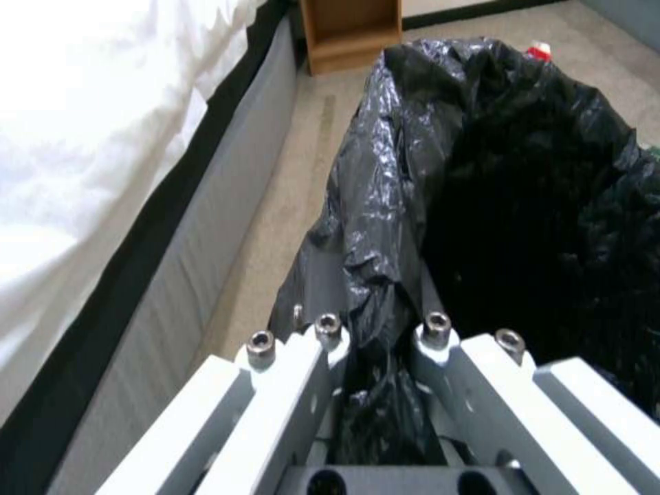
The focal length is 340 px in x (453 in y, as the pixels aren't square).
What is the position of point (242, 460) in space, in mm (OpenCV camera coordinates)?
(-17, 31, 63)

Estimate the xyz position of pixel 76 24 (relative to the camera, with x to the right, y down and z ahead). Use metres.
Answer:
(-0.261, -0.171, 0.340)

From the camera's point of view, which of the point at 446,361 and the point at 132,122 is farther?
the point at 132,122

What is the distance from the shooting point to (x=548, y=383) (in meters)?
0.079

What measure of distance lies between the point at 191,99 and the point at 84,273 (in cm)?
29.9

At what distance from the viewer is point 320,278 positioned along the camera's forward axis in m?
0.115

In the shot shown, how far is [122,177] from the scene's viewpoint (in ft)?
1.278

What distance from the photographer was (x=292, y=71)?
1.345 meters

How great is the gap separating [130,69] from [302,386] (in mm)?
449

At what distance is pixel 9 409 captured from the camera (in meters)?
0.287

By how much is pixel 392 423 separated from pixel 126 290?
1.545ft

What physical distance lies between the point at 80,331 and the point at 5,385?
113 millimetres

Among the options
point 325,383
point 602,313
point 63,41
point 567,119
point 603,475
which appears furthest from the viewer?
point 63,41

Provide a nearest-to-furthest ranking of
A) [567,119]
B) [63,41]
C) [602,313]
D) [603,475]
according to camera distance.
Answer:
1. [603,475]
2. [567,119]
3. [602,313]
4. [63,41]

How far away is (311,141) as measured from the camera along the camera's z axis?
1117 millimetres

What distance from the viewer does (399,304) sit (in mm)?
101

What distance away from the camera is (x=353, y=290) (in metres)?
0.104

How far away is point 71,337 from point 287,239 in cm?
49.6

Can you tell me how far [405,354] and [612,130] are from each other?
0.149 meters

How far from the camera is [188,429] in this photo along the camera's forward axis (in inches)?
2.76

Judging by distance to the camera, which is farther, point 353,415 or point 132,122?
point 132,122

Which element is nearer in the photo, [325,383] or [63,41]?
[325,383]

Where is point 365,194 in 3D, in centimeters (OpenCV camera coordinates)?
(1.2, -1.3, 11.7)
